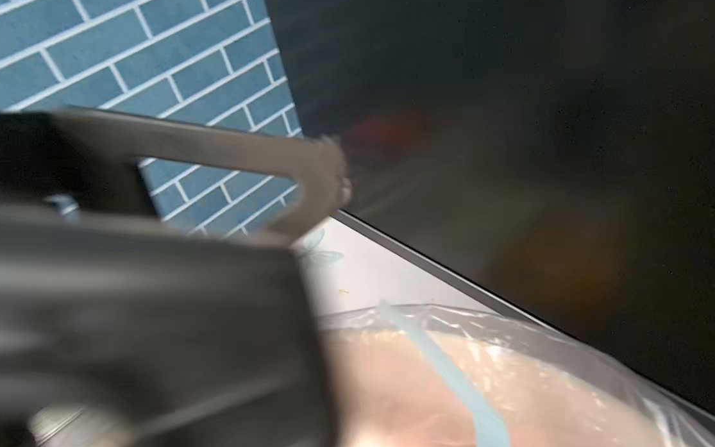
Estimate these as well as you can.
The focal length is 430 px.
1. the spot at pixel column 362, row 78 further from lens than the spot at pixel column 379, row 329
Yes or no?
Yes
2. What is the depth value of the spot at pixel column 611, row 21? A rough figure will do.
The camera is 18 cm from the spot at pixel column 611, row 21.
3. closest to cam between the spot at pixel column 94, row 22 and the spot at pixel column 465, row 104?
the spot at pixel column 465, row 104
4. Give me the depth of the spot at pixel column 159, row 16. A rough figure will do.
61 cm, roughly.
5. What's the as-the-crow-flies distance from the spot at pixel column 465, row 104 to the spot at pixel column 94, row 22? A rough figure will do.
Just about 52 cm.
